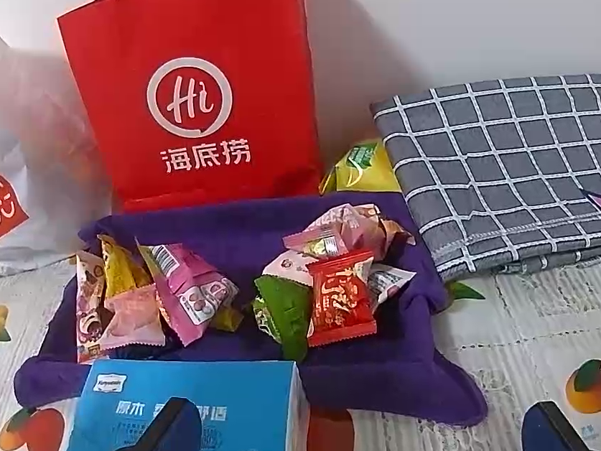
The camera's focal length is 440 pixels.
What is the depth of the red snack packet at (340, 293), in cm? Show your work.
Physical size ≈ 6.5 cm
Opposite edges: (339, 257), (342, 340)
Size in pixels = sqrt((342 - 339)^2 + (340 - 257)^2) = 83 px
Depth = focal length * physical size / size in pixels = 440 * 6.5 / 83 = 34.5 cm
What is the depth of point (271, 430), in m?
0.239
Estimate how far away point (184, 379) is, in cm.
26.4
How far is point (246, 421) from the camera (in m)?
0.243
